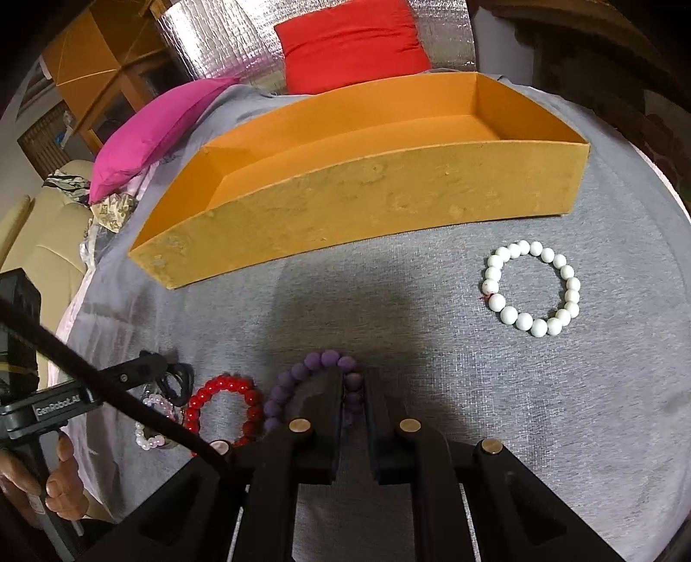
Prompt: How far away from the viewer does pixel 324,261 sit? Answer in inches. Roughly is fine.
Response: 7

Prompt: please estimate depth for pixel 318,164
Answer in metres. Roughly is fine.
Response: 0.25

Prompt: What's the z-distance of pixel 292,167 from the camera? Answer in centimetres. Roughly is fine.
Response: 26

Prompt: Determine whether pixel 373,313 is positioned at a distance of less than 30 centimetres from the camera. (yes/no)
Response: Yes

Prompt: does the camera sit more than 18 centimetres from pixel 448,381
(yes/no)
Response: No

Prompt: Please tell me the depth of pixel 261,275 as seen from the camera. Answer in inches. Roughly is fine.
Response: 7

